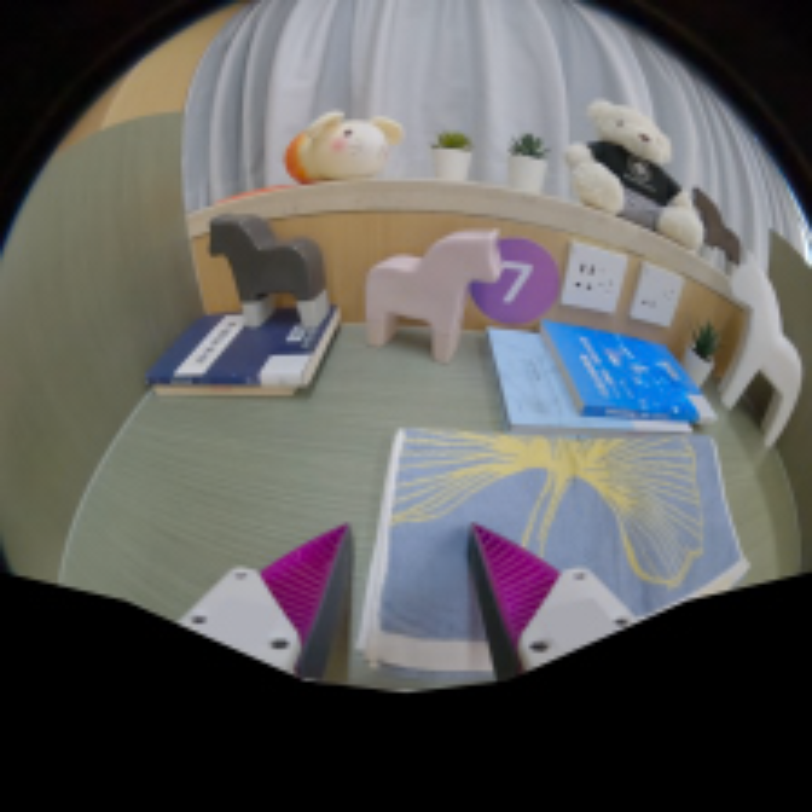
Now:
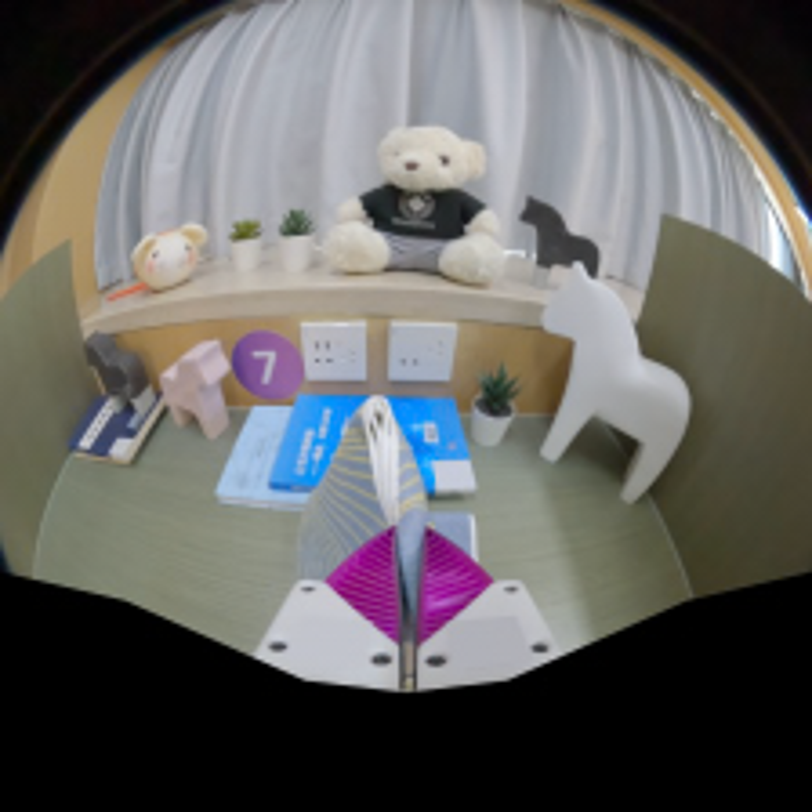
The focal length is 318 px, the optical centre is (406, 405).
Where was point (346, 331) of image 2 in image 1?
[610, 260]
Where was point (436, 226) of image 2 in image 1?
[657, 191]
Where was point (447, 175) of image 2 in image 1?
[662, 154]
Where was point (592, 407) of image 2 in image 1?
[759, 364]
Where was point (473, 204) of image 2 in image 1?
[673, 182]
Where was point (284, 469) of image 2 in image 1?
[589, 392]
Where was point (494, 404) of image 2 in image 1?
[702, 352]
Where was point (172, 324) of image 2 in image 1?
[385, 210]
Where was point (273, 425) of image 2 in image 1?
[530, 349]
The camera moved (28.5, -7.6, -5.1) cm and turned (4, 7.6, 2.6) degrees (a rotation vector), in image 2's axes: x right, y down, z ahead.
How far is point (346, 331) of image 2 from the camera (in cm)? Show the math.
In image 1: (610, 260)
Lens distortion: too large to triangulate
Depth by eye ≈ 40.1 cm
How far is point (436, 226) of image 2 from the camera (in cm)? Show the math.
In image 1: (657, 191)
Lens distortion: too large to triangulate
Depth by eye ≈ 38.9 cm
